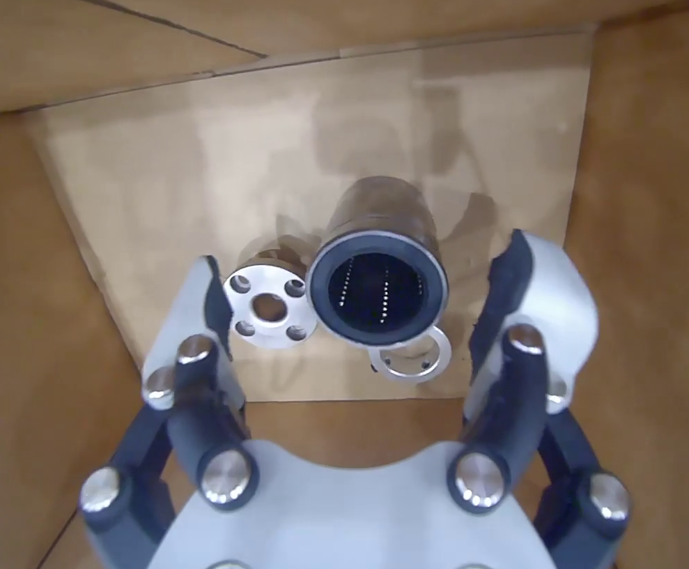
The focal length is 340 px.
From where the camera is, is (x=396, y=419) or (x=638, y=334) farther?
(x=396, y=419)

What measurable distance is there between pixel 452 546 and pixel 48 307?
0.832ft

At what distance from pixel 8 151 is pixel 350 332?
8.56 inches

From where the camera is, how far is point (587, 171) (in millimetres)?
142

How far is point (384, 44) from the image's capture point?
0.430ft

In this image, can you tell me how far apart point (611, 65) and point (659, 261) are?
0.268 feet

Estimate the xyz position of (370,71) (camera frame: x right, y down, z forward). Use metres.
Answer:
(0.010, -0.095, 0.139)

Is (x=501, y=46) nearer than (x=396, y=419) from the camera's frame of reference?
Yes

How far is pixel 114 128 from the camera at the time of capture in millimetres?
168

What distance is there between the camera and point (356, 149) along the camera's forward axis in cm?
15.9

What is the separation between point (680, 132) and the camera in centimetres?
9.1

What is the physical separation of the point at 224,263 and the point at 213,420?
0.143m

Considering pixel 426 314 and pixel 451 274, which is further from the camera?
pixel 451 274

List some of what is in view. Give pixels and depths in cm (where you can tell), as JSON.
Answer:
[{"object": "flanged metal disc", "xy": [271, 309], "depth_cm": 19.5}, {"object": "dark cylindrical bearing", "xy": [377, 275]}, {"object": "small metal ring", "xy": [412, 355]}]

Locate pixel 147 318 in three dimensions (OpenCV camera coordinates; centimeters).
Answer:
(-13.5, 2.3, 23.3)

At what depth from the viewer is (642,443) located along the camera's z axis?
0.124 metres

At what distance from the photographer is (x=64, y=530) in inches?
7.73

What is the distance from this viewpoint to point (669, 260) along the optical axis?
10.4cm
